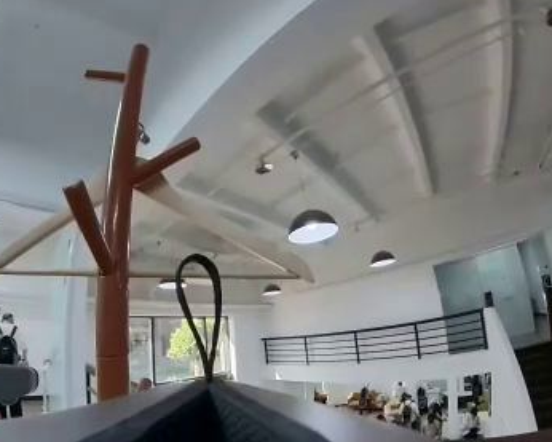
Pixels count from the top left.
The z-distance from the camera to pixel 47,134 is 1791 millimetres.
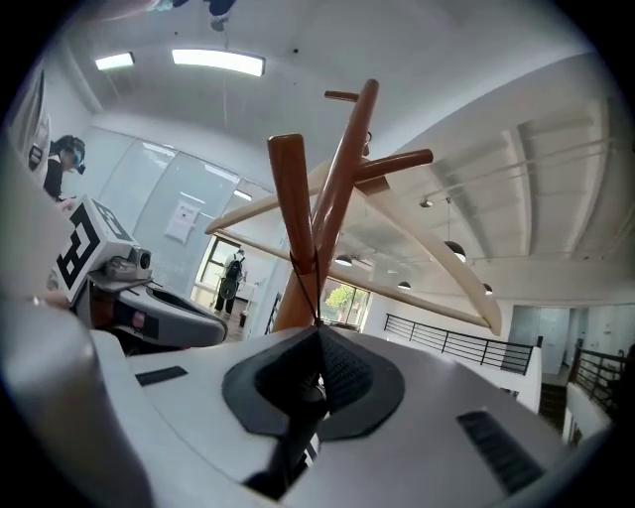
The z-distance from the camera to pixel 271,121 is 1932 millimetres.
